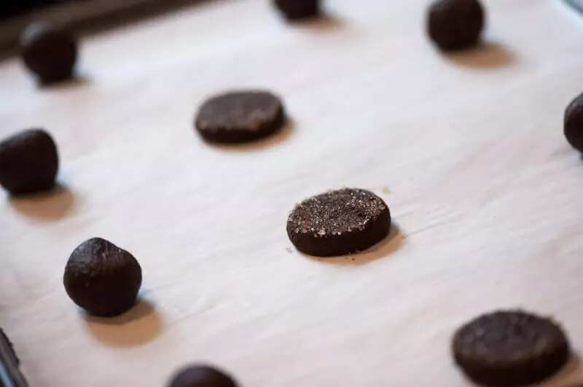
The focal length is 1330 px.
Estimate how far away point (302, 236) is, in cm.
52.7
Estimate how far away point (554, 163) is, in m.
0.56
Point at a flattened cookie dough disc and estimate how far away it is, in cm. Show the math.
Location: (339, 222)
Edges: (287, 231), (390, 214)
Size in pixels = sqrt((390 - 287)^2 + (231 - 214)^2) = 104 px
Physical size ≈ 4.1 cm
Distance from the camera = focal length * physical size / size in pixels = 1330 * 4.1 / 104 = 52.4 cm
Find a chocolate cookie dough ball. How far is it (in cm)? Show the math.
Location: (102, 278)
Edges: (74, 249), (131, 307)
Size in pixels = sqrt((131 - 74)^2 + (307 - 249)^2) = 81 px
Physical size ≈ 3.1 cm
Distance from the camera = focal length * physical size / size in pixels = 1330 * 3.1 / 81 = 50.9 cm
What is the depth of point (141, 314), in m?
0.51
